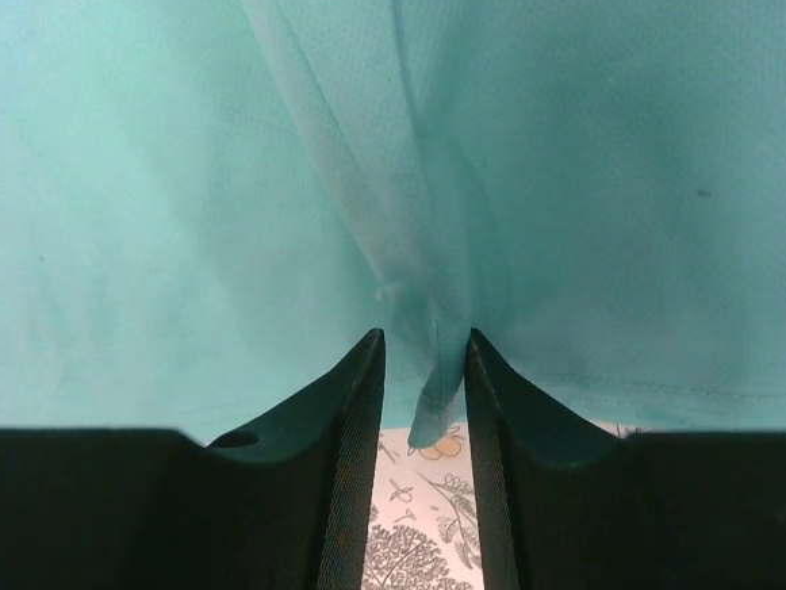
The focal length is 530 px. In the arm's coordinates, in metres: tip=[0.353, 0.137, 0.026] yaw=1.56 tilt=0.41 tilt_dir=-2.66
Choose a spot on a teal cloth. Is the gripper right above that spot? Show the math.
Teal cloth: at (275, 149)
Spot straight below the gripper: (425, 333)
Gap right in the picture ≈ -0.042 m
Gap up in the picture ≈ 0.050 m
Picture right, in the arm's axes = (cos(yaw), sin(yaw)) = (cos(1.56), sin(1.56)) = (0.011, 1.000)
Picture up, in the arm's axes = (-sin(yaw), cos(yaw)) = (-1.000, 0.011)
Move = gap right × picture right + gap up × picture up = -0.042 × (0.011, 1.000) + 0.050 × (-1.000, 0.011) = (-0.050, -0.041) m
Target = tip + move = (0.353, 0.137) + (-0.050, -0.041) = (0.303, 0.096) m
Distance to move = √((-0.050)² + (-0.041)²) = 0.065 m
Lined up (within 0.02 m)? 0.065 ≥ 0.02, so no
